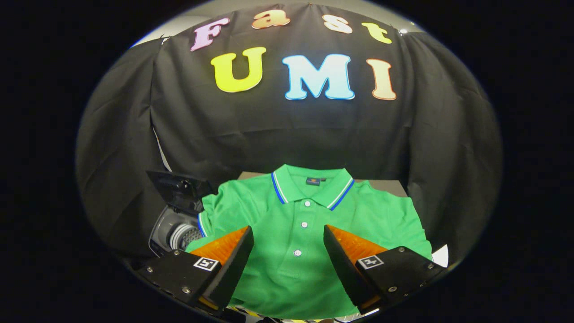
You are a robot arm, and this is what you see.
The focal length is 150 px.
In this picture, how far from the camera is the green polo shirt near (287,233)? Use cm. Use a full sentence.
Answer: Along the camera's viewing axis, the green polo shirt near (287,233) is 19.7 cm out.
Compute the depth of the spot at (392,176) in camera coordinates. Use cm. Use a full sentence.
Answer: In camera coordinates, the spot at (392,176) has a depth of 83.5 cm.
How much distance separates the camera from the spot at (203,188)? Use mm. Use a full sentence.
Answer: The spot at (203,188) appears at a camera distance of 341 mm.
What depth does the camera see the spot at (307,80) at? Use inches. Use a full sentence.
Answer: Relative to the camera, the spot at (307,80) sits at a depth of 24.3 in.
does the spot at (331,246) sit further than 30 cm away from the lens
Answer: no
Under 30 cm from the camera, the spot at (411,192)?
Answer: no
